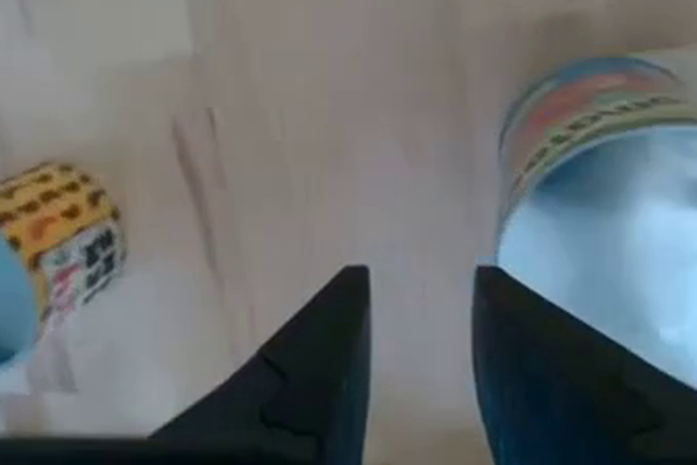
how far ahead along the gripper direction is the yellow-labelled can at x=13, y=265
(in centimetres) No need to be exact. Tell me briefly.
=> Looks like 10 cm.
From the jaws, how far left or right is the yellow-labelled can at x=13, y=265? (in centimetres) No need to be exact. Tell me briefly.
=> Just about 13 cm left.
